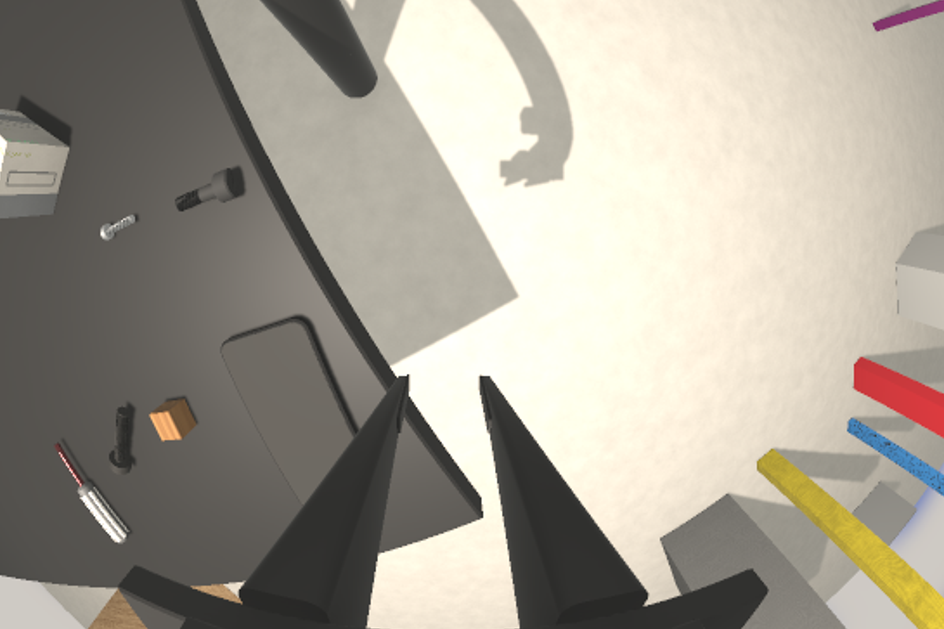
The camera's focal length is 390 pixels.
Relative to the gripper's fingertips, the cube located at <174, 420> is positioned 19.2 cm left, 7.5 cm down and 7.0 cm forward.
Before approaching the bolt located at <219, 188>, the arm must first move 13.0 cm left and 8.0 cm up.
The distance from the fingertips to the box located at <28, 165> is 34.1 cm.
Measured sideways from the fingers, the position of the screwdriver is 37.1 cm left.
Along where the gripper points, the separation between its tips and the screwdriver is 7.8 cm.
